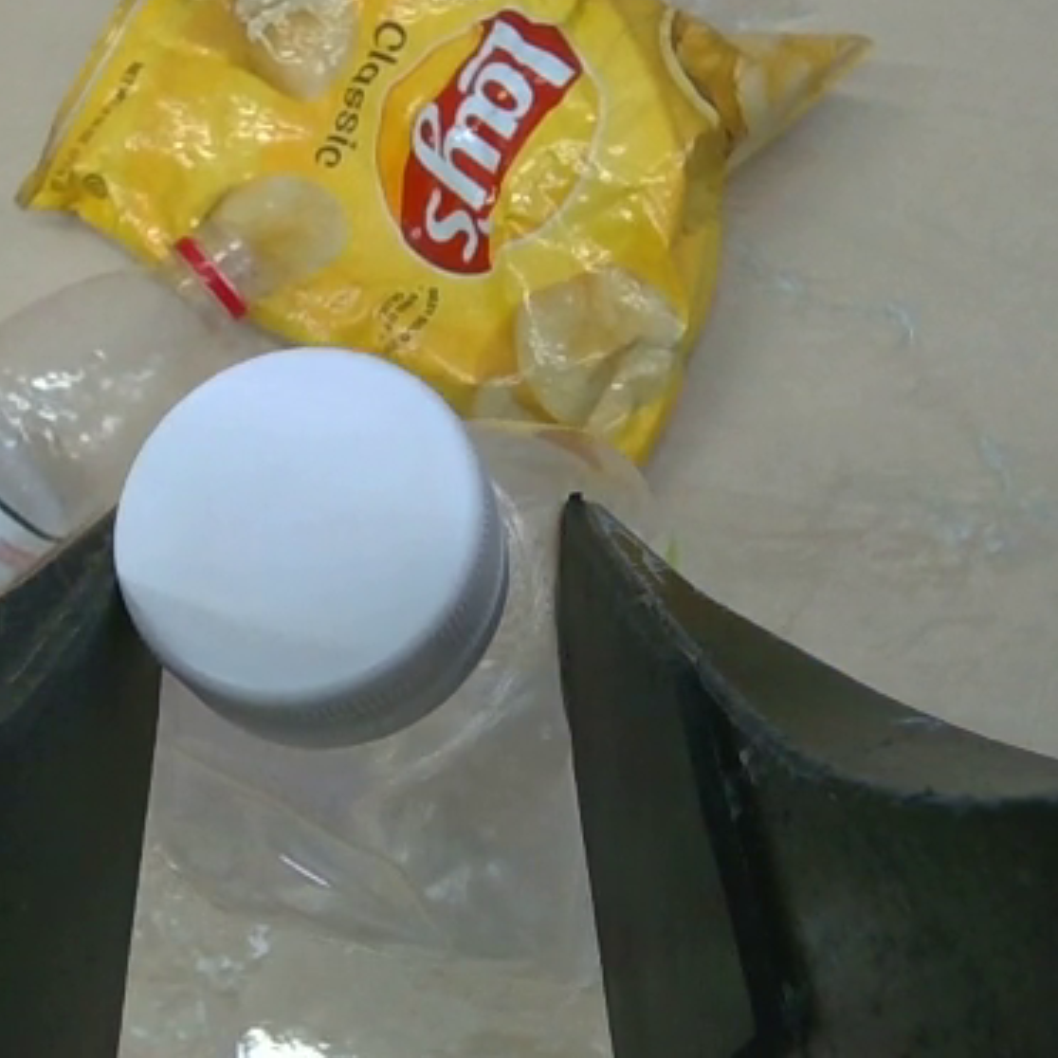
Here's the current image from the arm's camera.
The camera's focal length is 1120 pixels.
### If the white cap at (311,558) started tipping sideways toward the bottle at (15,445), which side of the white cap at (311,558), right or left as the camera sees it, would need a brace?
left

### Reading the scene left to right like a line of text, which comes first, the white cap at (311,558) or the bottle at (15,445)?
the bottle

